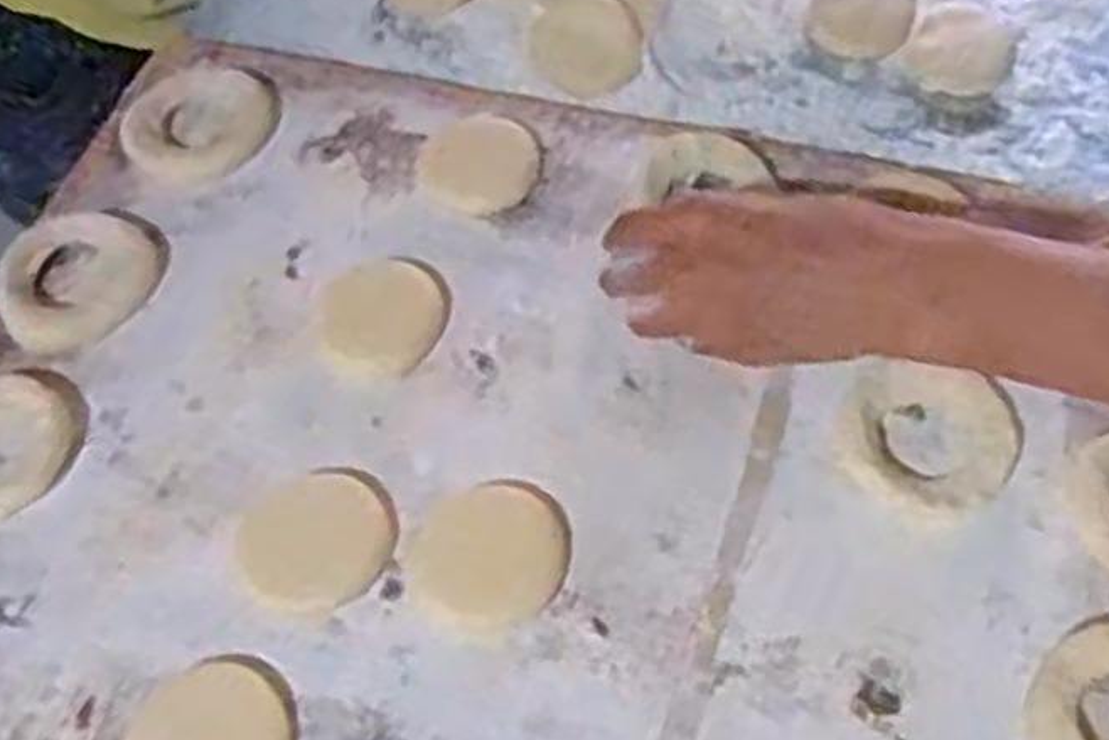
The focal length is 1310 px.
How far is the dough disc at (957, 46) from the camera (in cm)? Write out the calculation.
Edge pixels: (898, 55), (1015, 55)
Real size ≈ 6.8 cm
Size in pixels = 1015 - 898 = 117 px
Depth = focal length × real size / size in pixels = 1310 × 6.8 / 117 = 76.1 cm
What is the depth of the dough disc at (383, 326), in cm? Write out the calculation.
Edge pixels: (315, 318), (449, 318)
Real size ≈ 6.5 cm
Size in pixels = 449 - 315 = 134 px
Depth = focal length × real size / size in pixels = 1310 × 6.5 / 134 = 63.5 cm
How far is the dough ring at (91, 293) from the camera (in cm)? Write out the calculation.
Edge pixels: (0, 285), (159, 284)
Real size ≈ 8.3 cm
Size in pixels = √((159 - 0)² + (285 - 284)²) = 159 px
Depth = focal length × real size / size in pixels = 1310 × 8.3 / 159 = 68.4 cm
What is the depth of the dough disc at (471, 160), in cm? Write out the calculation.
Edge pixels: (415, 166), (541, 166)
Real size ≈ 6.6 cm
Size in pixels = 541 - 415 = 126 px
Depth = focal length × real size / size in pixels = 1310 × 6.6 / 126 = 68.6 cm
